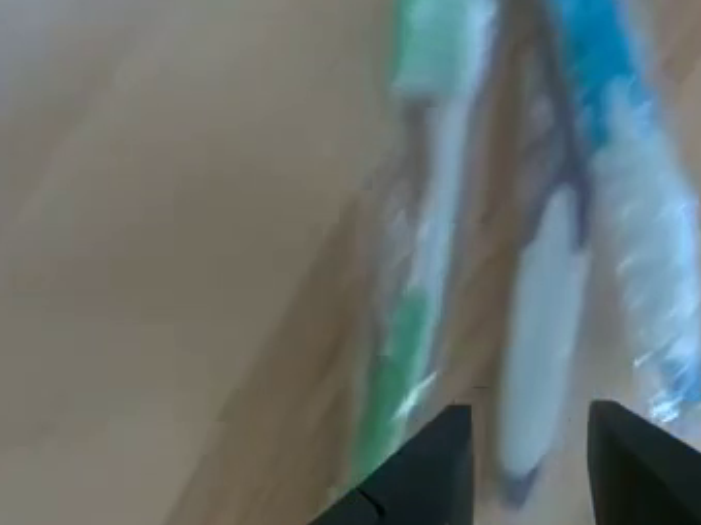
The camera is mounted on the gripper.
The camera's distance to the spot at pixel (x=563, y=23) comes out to 12 cm.
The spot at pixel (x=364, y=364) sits 13 cm from the camera.
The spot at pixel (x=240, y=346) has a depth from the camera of 13 cm.
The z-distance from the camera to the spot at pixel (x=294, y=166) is 12 cm.
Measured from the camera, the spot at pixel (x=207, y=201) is 12 cm away.
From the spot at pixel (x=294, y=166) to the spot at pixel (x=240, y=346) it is 3 cm.
